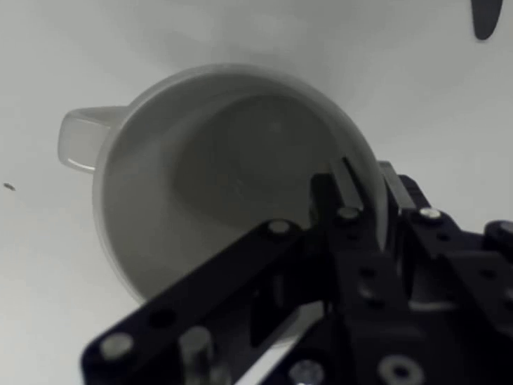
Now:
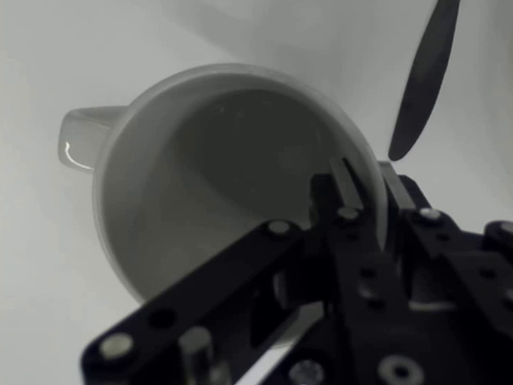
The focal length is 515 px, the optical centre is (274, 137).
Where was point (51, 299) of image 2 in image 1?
hidden
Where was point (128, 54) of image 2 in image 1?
[177, 33]
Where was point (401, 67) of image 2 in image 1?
out of view
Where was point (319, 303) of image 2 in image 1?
on the gripper
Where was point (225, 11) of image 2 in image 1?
out of view
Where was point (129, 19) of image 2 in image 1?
out of view
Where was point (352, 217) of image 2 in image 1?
on the gripper
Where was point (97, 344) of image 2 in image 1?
on the gripper
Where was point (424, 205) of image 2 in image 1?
on the gripper
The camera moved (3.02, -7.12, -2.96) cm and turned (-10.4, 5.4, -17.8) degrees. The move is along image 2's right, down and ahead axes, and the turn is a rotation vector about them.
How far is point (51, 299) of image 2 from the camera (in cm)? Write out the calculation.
Match in image 1: hidden, so can't triangulate
Depth ≈ 31.9 cm
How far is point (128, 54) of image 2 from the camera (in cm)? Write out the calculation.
Match in image 1: (177, 33)
Lens distortion: small
Without the rotation = (177, 33) rotated by (10.4, -5.4, 17.8) degrees = (174, -106)
Parallax in y = -106 - 54 = -160 px
Pixels from centre = -106 - 137 = -243 px
Depth = (focal length * move down - pixels from centre * move ahead) / parallax = (515 * (-7.12) - (-243) * (-2.96)) / (-160) = (-3666.8 - 719.28) / (-160) = -4386.08 / (-160) = 27.4 cm
